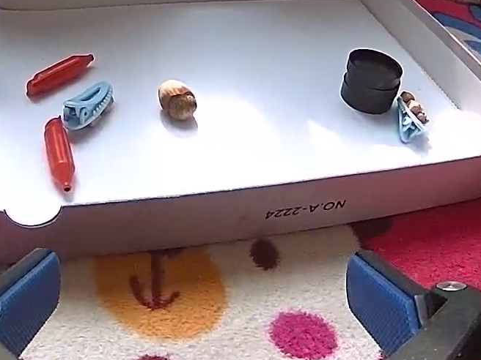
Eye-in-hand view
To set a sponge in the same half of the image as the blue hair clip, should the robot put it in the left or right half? left
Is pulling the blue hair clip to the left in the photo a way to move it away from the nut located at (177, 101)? yes
